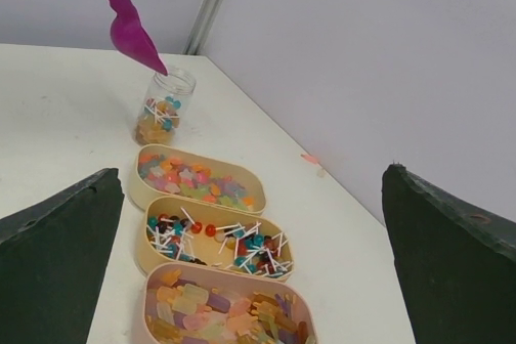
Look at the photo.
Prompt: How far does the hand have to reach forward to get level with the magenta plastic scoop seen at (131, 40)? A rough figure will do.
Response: 35 centimetres

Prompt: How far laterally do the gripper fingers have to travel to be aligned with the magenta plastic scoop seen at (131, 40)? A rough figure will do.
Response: left by 15 centimetres

